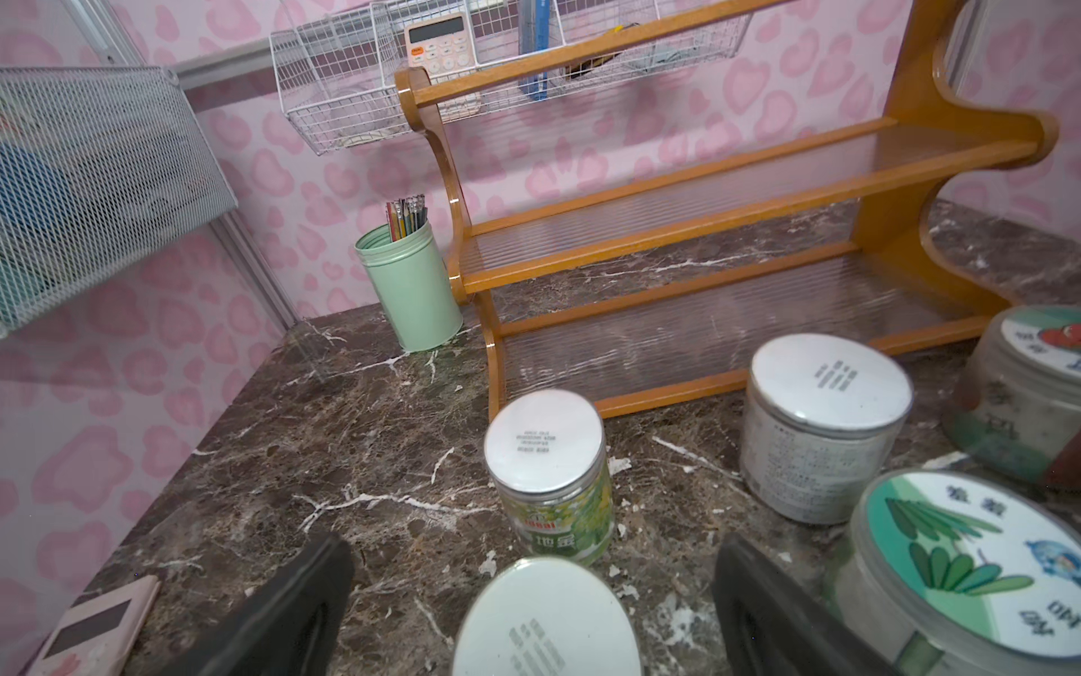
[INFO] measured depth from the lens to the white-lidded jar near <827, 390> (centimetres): 23.5
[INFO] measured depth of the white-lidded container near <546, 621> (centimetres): 16.1
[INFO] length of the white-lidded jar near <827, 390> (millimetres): 124
